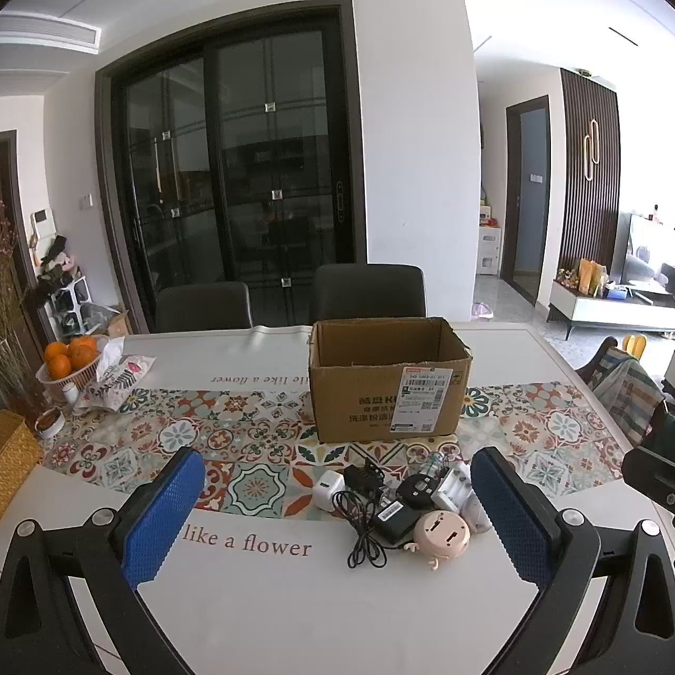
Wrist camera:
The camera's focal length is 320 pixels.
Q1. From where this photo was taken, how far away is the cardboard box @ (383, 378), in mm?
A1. around 451 millimetres

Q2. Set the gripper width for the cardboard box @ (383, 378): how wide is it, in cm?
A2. around 23.2 centimetres

